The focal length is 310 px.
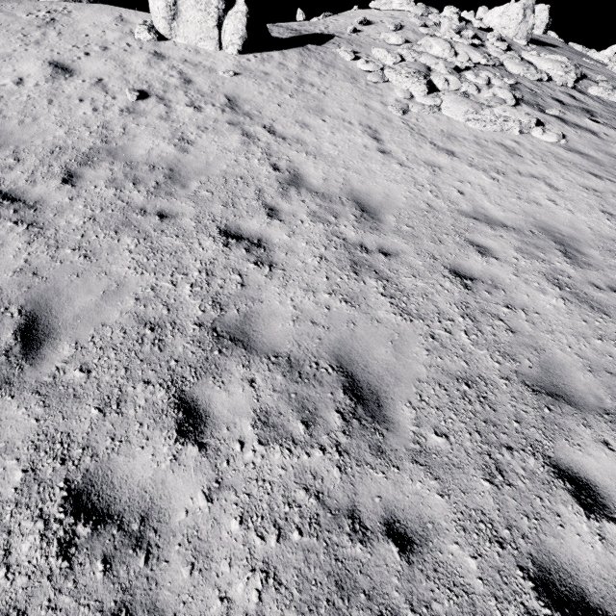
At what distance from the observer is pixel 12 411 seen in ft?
10.5

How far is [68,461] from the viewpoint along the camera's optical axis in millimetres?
2934

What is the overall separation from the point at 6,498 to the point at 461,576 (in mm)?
3990

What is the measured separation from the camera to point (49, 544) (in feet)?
8.27

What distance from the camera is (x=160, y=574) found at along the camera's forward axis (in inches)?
97.0

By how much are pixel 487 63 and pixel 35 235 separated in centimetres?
1839

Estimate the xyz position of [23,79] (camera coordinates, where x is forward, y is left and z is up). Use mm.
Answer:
(8719, 8051, 6471)

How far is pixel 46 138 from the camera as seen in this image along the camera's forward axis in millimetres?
7137

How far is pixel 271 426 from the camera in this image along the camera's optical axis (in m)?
3.32

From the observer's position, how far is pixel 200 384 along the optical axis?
359 cm

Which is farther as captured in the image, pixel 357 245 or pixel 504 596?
pixel 357 245

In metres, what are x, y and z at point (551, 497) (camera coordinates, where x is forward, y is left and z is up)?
(3.10, -2.45, -1.90)

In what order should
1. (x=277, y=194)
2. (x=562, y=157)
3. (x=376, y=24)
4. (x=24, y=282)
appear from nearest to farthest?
(x=24, y=282), (x=277, y=194), (x=562, y=157), (x=376, y=24)

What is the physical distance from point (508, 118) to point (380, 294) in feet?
30.9

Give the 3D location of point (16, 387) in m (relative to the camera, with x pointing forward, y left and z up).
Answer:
(3.36, 3.18, -0.87)

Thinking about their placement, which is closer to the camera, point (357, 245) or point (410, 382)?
point (410, 382)

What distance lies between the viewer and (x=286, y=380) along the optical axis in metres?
3.71

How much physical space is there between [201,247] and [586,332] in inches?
246

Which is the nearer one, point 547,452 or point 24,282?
point 547,452

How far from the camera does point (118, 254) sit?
16.2 feet

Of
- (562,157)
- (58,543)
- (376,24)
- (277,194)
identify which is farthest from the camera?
(376,24)

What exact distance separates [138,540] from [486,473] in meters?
3.35

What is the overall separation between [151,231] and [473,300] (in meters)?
5.54
